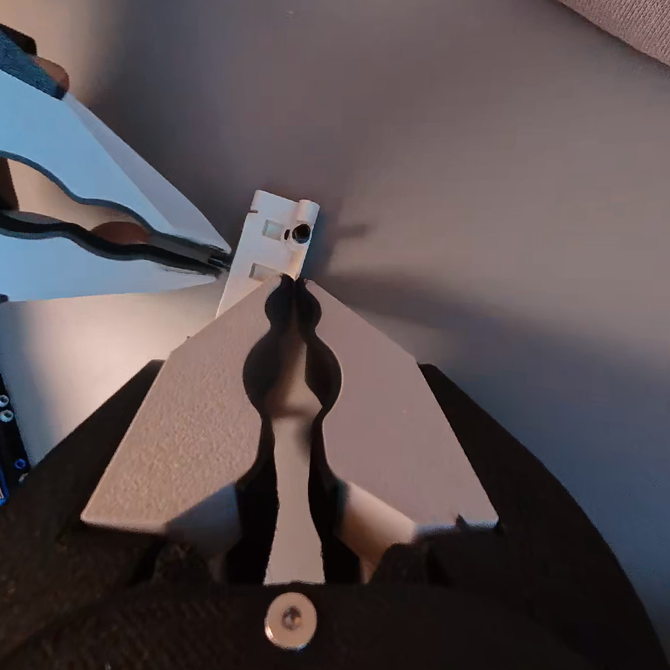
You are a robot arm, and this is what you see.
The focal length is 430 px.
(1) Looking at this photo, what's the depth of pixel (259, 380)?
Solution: Seen from the camera, pixel (259, 380) lies at a depth of 10.0 cm.
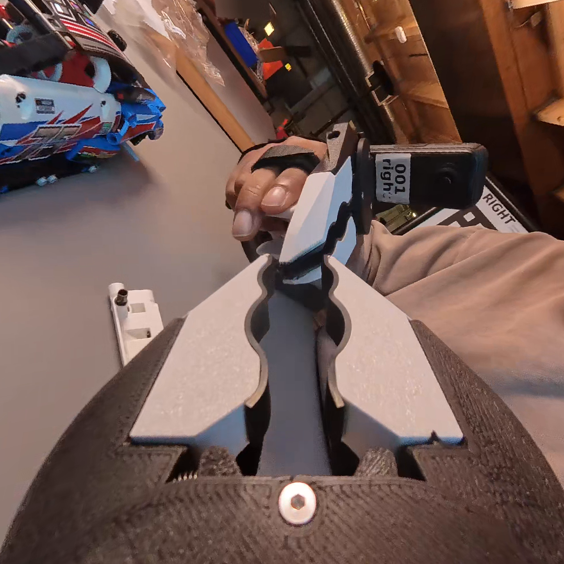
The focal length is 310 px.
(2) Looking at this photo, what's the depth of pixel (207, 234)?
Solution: Seen from the camera, pixel (207, 234) lies at a depth of 32.0 cm.
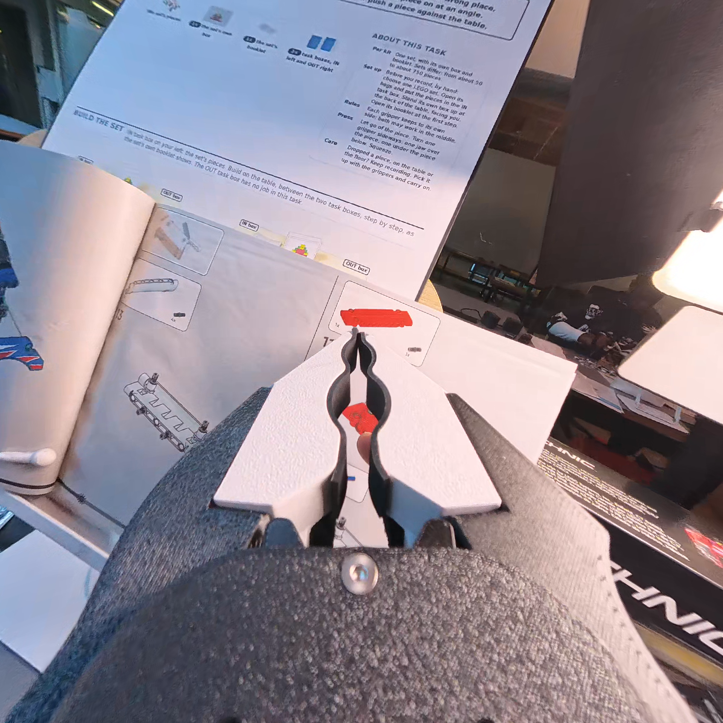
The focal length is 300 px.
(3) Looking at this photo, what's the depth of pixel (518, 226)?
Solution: Seen from the camera, pixel (518, 226) lies at a depth of 305.6 cm.
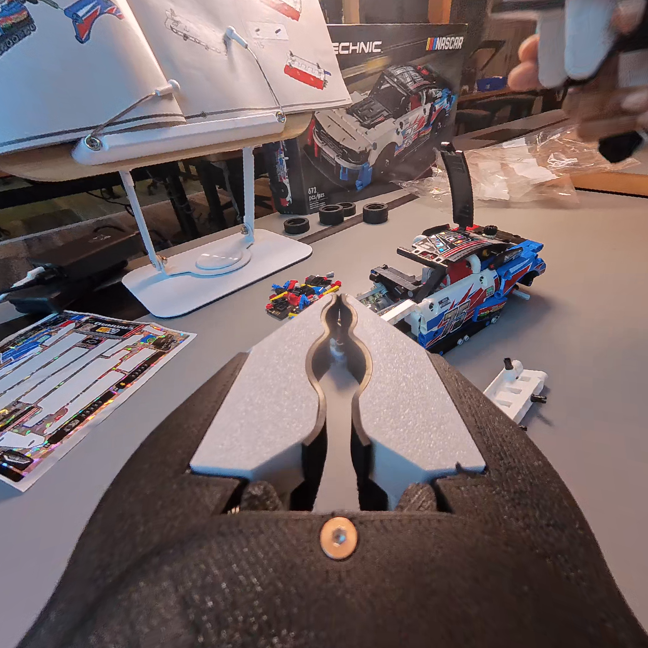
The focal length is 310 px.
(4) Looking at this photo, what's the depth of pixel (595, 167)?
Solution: Seen from the camera, pixel (595, 167) lies at a depth of 48.2 cm.
